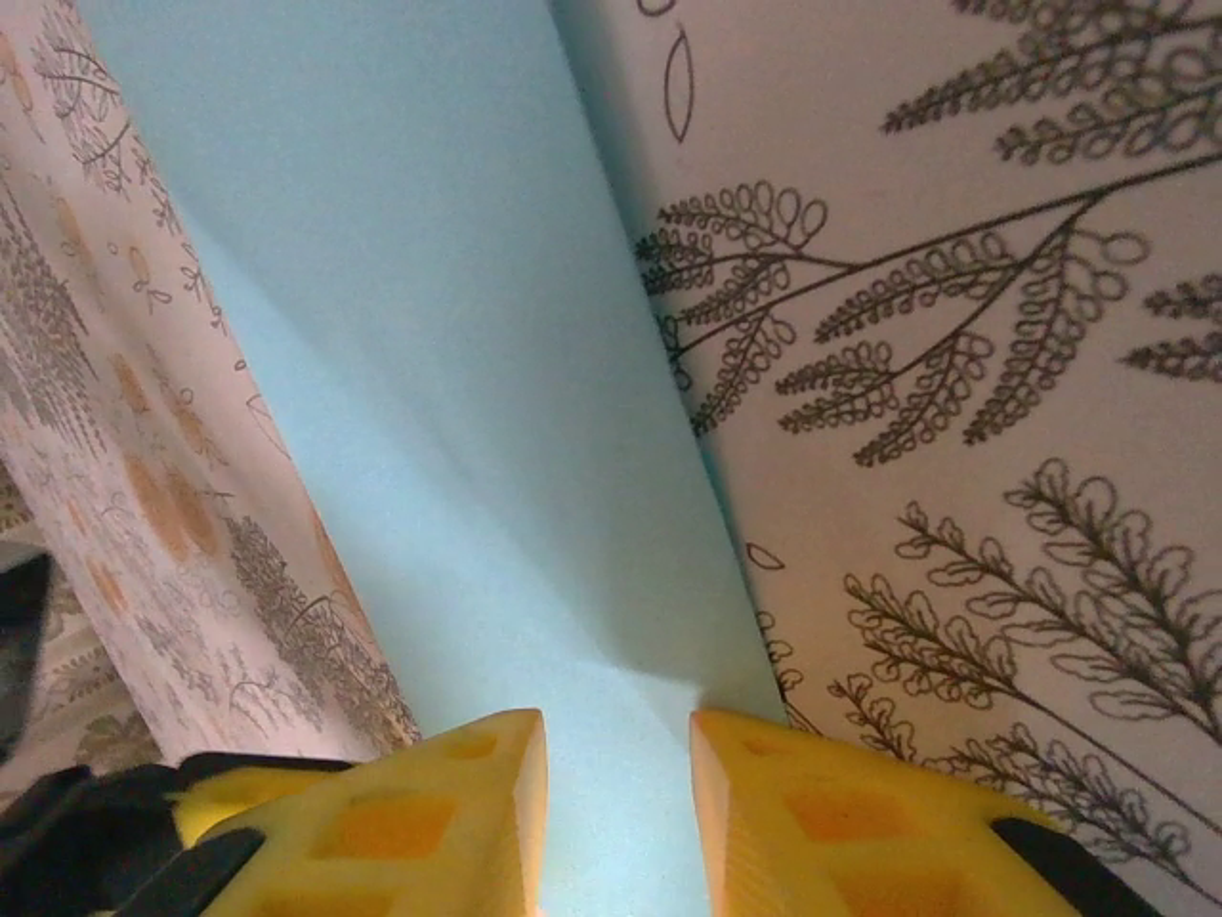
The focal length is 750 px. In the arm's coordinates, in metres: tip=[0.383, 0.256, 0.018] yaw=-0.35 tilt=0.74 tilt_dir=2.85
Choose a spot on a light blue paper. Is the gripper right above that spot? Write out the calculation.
Light blue paper: pixel (379, 163)
Going straight down, the gripper lands at: (647, 722)
Error right in the image ≈ -0.038 m
Error up in the image ≈ 0.066 m
Image right, in the arm's axes = (cos(yaw), sin(yaw)) = (cos(-0.35), sin(-0.35)) = (0.939, -0.343)
Image up, in the arm's axes = (-sin(yaw), cos(yaw)) = (0.343, 0.939)
Move = error right × image right + error up × image up = -0.038 × (0.939, -0.343) + 0.066 × (0.343, 0.939) = (-0.013, 0.075) m
New position = tip + move = (0.383, 0.256) + (-0.013, 0.075) = (0.370, 0.331) m
Length of the move = √((-0.013)² + 0.075²) = 0.076 m
Lined up (within 0.02 m)? 0.076 ≥ 0.02, so no
